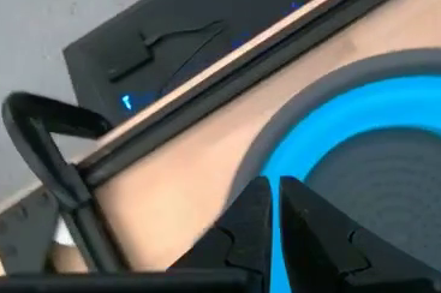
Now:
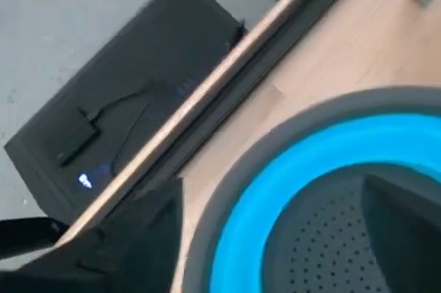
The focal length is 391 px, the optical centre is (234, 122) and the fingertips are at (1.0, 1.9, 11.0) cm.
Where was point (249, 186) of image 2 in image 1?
[300, 122]
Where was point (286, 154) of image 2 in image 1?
[349, 94]
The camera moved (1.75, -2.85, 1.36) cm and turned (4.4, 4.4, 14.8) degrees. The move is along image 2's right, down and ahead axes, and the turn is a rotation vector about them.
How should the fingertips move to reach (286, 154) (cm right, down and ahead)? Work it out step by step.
Match in image 1: (349, 94)
Lens distortion: small
With the camera's turn undone = (349, 94) rotated by (-4.4, -4.4, -14.8) degrees = (310, 100)
Parallax in y = 100 - 154 = -54 px
Pixels from centre = 100 - 122 = -22 px
Depth = (focal length * move down - pixels from centre * move ahead) / parallax = (391 * (-2.85) - (-22) * 1.36) / (-54) = (-1114.35 - (-29.92)) / (-54) = -1084.43 / (-54) = 20.1 cm
Right of the camera = (x - centre x) * depth / focal length = (286 - 234) * 20.1 / 391 = 2.7 cm
Down from the camera = (y - centre y) * depth / focal length = (154 - 122) * 20.1 / 391 = 1.6 cm
Offset = (right, down, depth) - fingertips = (2.7, 1.6, 20.1) - (1.0, 1.9, 11.0) = (1.7, -0.3, 9.1) cm
Would closing now pinch that exact spot? no
